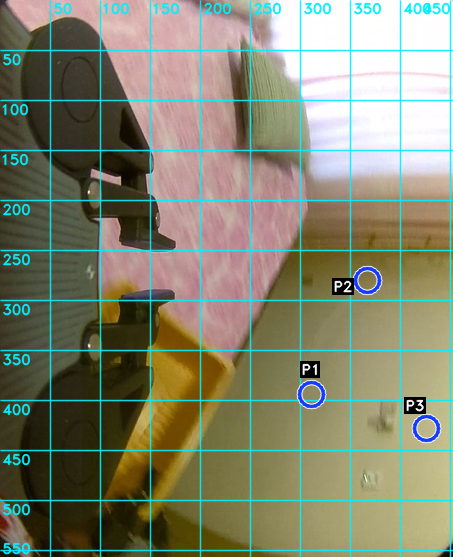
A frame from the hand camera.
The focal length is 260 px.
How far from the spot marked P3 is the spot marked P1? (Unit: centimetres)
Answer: 67 centimetres
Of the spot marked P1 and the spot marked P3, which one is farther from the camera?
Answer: the spot marked P1
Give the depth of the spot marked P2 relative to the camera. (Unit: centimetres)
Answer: 175 centimetres
